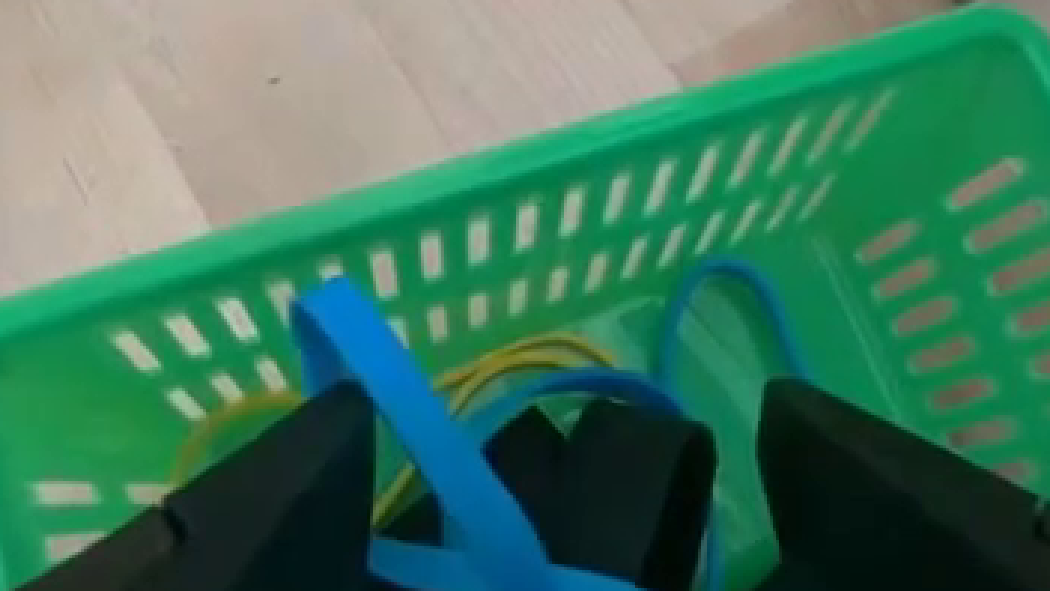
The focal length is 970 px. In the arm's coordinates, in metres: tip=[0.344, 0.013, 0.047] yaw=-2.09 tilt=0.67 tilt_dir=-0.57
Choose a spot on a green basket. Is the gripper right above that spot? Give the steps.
Green basket: at (135, 374)
Spot straight below the gripper: (549, 463)
Error right in the image ≈ -0.059 m
Error up in the image ≈ 0.011 m
Image right, in the arm's axes = (cos(yaw), sin(yaw)) = (cos(-2.09), sin(-2.09)) = (-0.496, -0.868)
Image up, in the arm's axes = (-sin(yaw), cos(yaw)) = (0.868, -0.496)
Move = error right × image right + error up × image up = -0.059 × (-0.496, -0.868) + 0.011 × (0.868, -0.496) = (0.039, 0.046) m
New position = tip + move = (0.344, 0.013) + (0.039, 0.046) = (0.383, 0.059) m
Distance to move = √(0.039² + 0.046²) = 0.060 m
Lined up (within 0.02 m)? 0.060 ≥ 0.02, so no
